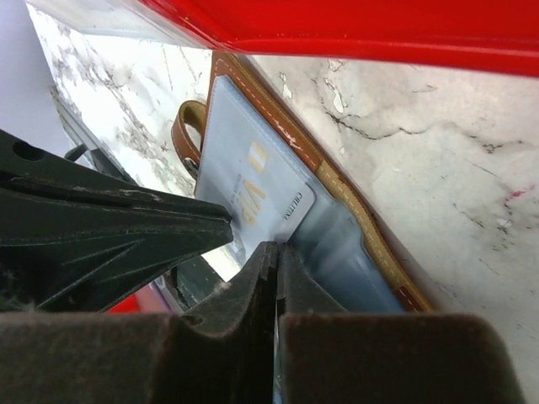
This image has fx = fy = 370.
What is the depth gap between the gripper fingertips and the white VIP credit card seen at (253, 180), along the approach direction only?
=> 16 millimetres
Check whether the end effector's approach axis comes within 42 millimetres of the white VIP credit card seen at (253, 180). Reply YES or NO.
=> YES
